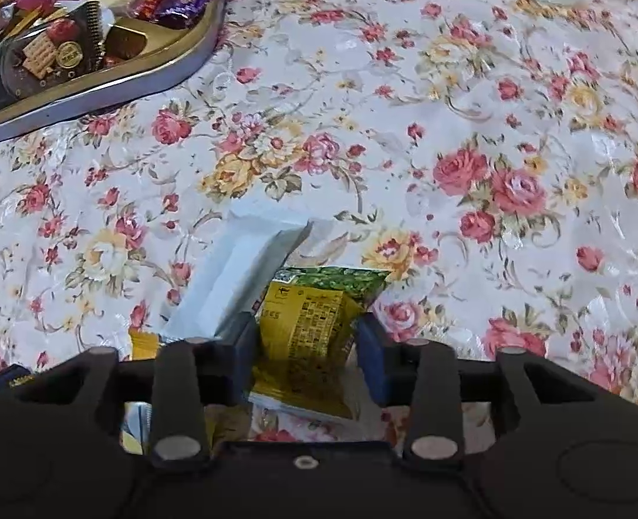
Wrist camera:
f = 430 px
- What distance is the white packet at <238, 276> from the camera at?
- 0.181 m.
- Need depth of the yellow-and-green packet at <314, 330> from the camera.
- 0.141 m.
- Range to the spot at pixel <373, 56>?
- 0.249 m.
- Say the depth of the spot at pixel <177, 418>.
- 0.065 m.
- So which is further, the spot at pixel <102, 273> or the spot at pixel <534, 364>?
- The spot at pixel <102, 273>.
